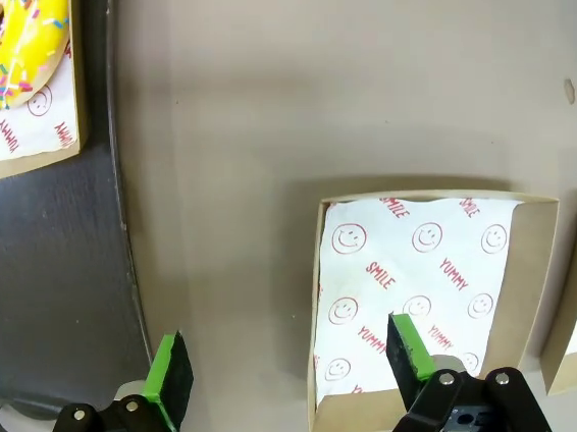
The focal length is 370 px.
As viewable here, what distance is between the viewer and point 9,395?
22.1 cm

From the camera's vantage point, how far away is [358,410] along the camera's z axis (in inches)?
8.27

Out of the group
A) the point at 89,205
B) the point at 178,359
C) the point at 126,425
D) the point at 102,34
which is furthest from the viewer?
the point at 89,205

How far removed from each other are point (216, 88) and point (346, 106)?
0.064 metres

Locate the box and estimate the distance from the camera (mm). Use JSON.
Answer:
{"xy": [536, 272], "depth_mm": 177}

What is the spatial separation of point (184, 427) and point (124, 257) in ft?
0.446

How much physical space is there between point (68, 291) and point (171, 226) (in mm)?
83

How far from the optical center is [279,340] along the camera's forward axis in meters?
0.208

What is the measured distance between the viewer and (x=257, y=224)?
0.189 metres

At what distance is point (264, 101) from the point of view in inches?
6.83

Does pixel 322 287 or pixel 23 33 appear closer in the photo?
pixel 23 33

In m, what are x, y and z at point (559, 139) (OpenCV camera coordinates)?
(0.166, -0.047, 0.180)

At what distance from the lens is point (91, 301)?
19.6 cm

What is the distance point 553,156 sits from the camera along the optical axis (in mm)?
182

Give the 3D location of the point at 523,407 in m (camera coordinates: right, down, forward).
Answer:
(0.061, 0.049, 0.073)

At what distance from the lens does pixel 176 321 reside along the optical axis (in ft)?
0.669

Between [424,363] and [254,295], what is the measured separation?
11.5 centimetres

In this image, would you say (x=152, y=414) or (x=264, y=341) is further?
(x=264, y=341)

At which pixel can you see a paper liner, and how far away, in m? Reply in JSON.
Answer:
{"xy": [417, 272], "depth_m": 0.199}
